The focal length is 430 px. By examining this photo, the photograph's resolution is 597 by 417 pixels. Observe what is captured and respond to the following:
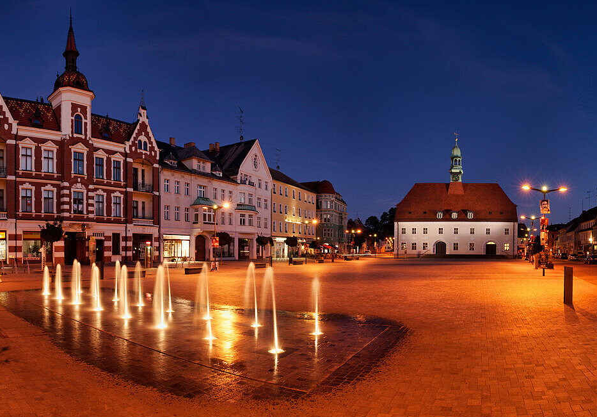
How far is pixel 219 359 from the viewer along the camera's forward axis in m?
8.12

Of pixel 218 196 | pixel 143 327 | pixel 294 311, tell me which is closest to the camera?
pixel 143 327

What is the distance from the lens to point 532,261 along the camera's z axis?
55758mm

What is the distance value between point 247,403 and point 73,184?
1574 inches

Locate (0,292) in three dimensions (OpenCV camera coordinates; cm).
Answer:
(-1293, 364, 1869)

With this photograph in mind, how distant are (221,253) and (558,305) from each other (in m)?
43.2

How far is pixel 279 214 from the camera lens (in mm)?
66927

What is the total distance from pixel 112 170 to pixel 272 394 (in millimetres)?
41818

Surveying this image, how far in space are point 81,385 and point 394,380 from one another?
4.91m

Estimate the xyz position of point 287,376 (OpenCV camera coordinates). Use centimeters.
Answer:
(-18, 276, 712)

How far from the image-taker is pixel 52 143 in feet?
128

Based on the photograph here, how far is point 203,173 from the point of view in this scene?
51868 mm

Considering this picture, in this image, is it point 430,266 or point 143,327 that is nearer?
point 143,327

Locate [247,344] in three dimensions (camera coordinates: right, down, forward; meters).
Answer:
(-1.09, 2.91, 9.29)

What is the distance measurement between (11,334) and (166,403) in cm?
631

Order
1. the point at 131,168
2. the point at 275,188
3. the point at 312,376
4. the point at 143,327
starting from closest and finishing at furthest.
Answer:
the point at 312,376, the point at 143,327, the point at 131,168, the point at 275,188

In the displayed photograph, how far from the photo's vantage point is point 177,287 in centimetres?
2027

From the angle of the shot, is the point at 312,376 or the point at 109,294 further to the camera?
the point at 109,294

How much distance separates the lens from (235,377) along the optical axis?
7077 millimetres

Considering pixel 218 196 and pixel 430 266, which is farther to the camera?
pixel 218 196

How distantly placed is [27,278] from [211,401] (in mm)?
25146

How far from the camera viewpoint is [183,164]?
5212cm

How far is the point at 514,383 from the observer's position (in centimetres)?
680
